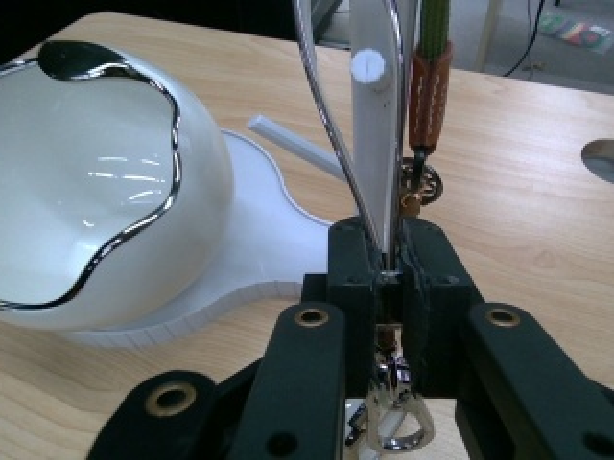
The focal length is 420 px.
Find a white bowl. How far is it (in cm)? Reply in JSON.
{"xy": [87, 175], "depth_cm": 23.4}
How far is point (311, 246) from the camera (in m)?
0.24
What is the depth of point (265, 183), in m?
0.28
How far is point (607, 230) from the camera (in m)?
0.26
